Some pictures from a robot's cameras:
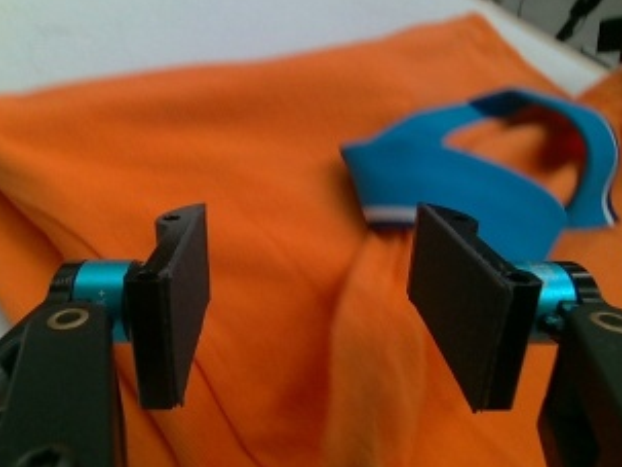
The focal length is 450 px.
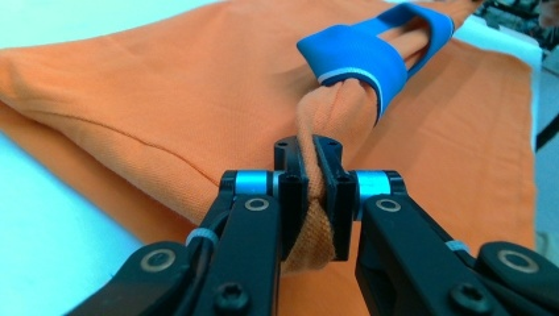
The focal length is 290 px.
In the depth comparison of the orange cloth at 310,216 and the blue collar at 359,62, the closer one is the orange cloth.
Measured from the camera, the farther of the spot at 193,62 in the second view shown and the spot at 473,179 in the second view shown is the spot at 193,62 in the second view shown.
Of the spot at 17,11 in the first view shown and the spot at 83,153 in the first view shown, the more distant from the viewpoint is the spot at 17,11 in the first view shown.
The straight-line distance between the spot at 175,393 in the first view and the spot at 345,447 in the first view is 65 millimeters.
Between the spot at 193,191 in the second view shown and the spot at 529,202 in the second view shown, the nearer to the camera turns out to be the spot at 193,191 in the second view shown.
